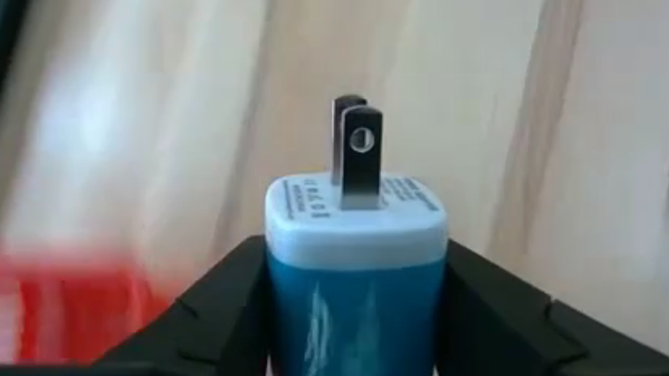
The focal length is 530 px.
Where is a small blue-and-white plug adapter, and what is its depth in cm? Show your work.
Position in the image: (357, 290)
Edge pixels: (267, 261), (445, 250)
Span in the image = sqrt((445 - 267)**2 + (261 - 250)**2) = 178 px
Real span ~ 2.7 cm
Distance = focal length * real span / span in the image = 530 * 2.7 / 178 = 8.0 cm
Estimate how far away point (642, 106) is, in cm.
15.3
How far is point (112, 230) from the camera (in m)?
0.216
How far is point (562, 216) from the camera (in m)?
0.156
